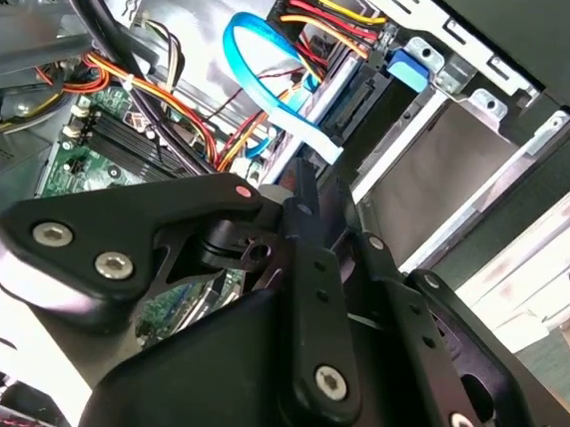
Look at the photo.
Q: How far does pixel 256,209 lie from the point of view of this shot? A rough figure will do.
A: roughly 11 centimeters
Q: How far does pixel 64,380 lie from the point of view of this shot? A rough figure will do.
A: roughly 6 centimeters
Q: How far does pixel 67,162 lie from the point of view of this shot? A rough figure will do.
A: roughly 34 centimeters
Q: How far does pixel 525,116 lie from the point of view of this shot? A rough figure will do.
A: roughly 16 centimeters
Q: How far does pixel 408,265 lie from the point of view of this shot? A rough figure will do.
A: roughly 19 centimeters
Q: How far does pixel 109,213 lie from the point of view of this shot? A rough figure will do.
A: roughly 8 centimeters
